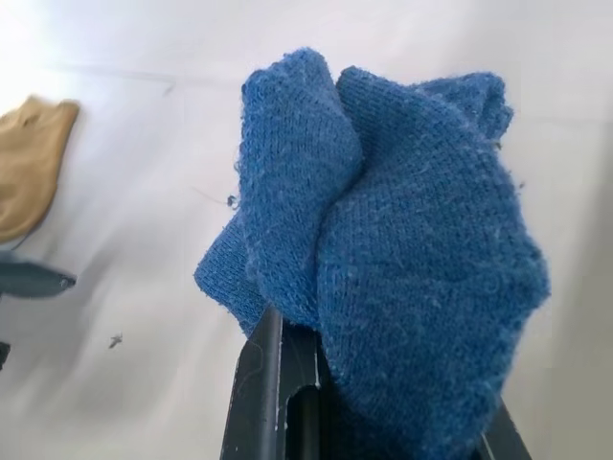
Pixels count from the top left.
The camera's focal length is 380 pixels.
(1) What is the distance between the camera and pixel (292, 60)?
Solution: 8.1 centimetres
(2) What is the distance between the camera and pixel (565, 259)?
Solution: 18.2 centimetres
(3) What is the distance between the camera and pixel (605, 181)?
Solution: 19.2 centimetres
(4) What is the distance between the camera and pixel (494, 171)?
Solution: 6.2 centimetres
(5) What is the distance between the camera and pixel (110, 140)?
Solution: 32.9 centimetres
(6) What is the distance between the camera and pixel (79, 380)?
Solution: 22.8 centimetres
